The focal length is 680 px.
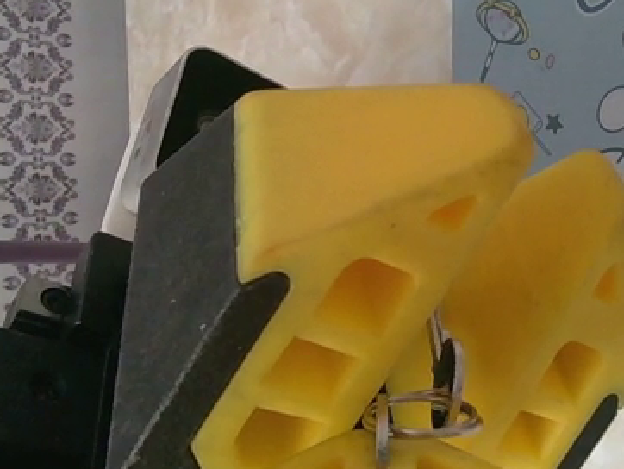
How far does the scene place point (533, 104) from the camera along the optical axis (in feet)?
0.64

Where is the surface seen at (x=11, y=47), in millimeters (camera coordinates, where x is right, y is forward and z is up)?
(-287, 672, 180)

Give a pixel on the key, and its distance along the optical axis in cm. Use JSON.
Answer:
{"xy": [380, 449], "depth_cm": 8.4}

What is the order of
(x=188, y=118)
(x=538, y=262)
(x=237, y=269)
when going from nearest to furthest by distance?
(x=237, y=269)
(x=538, y=262)
(x=188, y=118)

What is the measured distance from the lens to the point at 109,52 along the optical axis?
2.370 feet

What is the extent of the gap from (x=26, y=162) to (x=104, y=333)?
610mm

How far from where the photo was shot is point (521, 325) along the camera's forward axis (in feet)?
0.34

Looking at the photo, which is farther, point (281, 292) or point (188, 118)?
point (188, 118)

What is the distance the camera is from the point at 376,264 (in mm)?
89

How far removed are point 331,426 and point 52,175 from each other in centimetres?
66.3

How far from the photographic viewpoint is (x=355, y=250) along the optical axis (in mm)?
79

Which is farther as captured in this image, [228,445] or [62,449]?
[62,449]

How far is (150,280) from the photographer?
0.326 feet

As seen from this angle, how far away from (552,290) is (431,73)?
0.25 meters

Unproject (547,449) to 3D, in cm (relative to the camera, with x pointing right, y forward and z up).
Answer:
(3.8, 10.7, -3.5)

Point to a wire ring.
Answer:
(426, 407)

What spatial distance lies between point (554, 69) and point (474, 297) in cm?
10.2

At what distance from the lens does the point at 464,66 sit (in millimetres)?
216

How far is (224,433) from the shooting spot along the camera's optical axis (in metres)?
0.09
